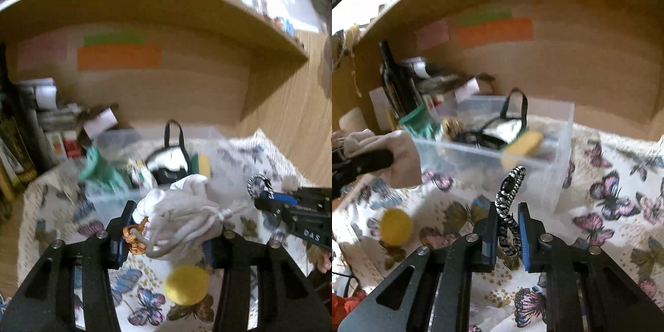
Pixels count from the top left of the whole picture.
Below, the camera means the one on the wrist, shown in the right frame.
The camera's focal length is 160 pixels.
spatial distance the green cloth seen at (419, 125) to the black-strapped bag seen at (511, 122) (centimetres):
16
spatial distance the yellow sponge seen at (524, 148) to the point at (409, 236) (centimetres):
19
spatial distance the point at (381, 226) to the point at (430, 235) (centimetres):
6
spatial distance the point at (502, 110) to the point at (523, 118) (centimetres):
4
